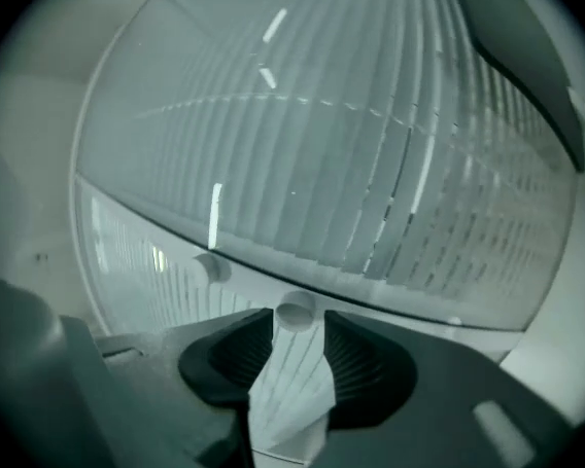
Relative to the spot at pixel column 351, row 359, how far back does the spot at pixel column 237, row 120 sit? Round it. Approximately 0.06 m.
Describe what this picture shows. A wide-angle view shows a gripper with dark ribbed fingers in front of a glossy, pale panel with vertical stripes and small round knob-like parts below it.
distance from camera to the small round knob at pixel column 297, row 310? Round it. Estimated at 0.10 m.
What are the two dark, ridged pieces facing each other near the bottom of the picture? They are the fingers of a gripper.
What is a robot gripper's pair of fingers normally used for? They are used to grasp and hold objects.
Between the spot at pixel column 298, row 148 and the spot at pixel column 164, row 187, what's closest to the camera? The spot at pixel column 298, row 148, I think.
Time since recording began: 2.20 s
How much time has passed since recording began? 2.20 s
